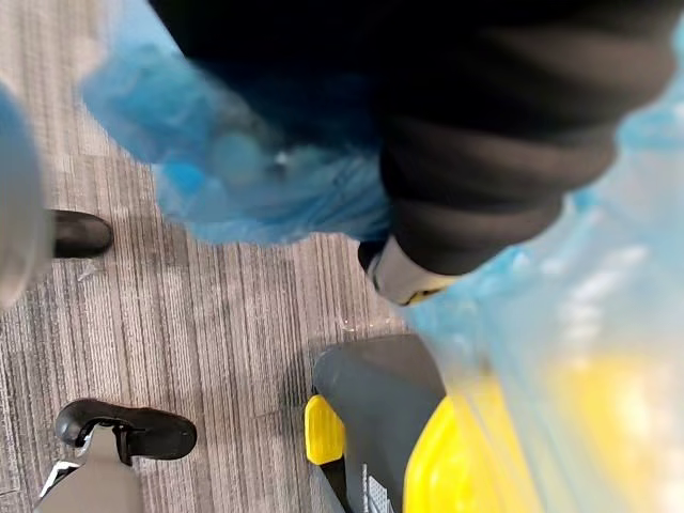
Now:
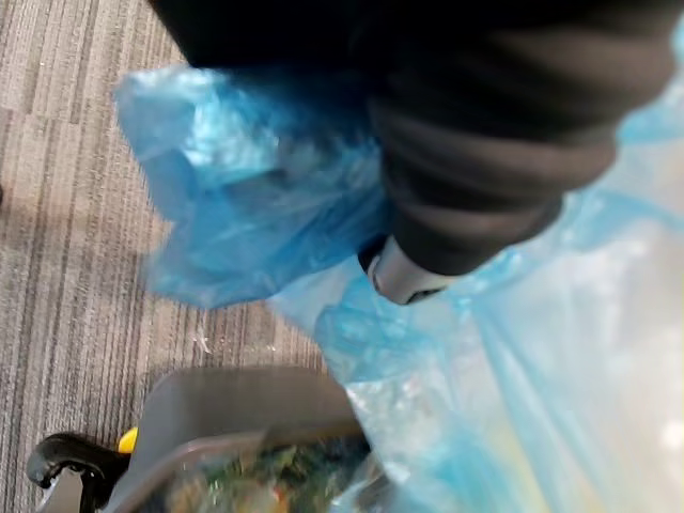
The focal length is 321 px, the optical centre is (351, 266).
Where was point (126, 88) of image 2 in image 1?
moved
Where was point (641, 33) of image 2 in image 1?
on the gripper
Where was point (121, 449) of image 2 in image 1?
[306, 405]
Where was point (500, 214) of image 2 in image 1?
on the gripper
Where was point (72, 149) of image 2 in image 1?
hidden
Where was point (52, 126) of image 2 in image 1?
hidden
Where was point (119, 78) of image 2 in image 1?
hidden
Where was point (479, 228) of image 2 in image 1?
on the gripper
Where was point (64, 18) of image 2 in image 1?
hidden
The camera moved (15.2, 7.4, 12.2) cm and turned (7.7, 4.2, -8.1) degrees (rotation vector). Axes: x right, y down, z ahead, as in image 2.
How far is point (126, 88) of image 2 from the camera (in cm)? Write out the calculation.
Match in image 1: it moved, so can't triangulate
Depth by eye: about 7.9 cm
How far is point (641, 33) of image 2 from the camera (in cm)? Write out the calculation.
Match in image 1: it moves with the camera, so can't triangulate
Depth by eye: about 3.9 cm
